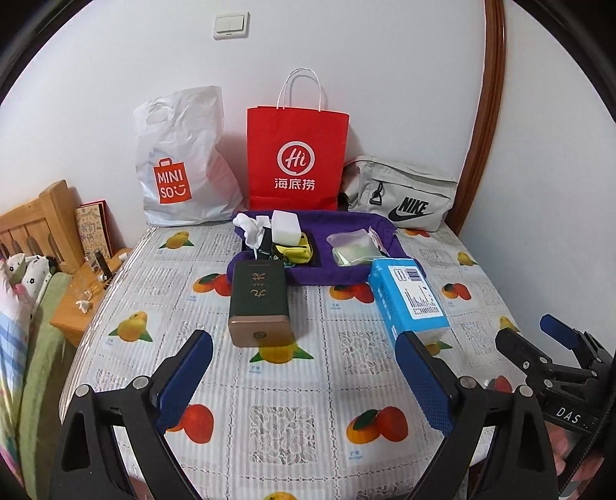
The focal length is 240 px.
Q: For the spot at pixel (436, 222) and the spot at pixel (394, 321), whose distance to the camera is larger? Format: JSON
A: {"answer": "spot at pixel (436, 222)"}
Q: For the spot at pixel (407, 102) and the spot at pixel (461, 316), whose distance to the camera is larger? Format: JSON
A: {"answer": "spot at pixel (407, 102)"}
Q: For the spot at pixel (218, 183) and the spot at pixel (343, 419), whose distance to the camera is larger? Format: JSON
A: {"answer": "spot at pixel (218, 183)"}
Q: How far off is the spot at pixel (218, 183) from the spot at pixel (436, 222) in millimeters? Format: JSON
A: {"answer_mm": 602}
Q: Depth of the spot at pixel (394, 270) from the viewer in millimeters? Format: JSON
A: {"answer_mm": 386}
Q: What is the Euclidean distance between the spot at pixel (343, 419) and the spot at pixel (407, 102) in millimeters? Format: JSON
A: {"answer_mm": 766}
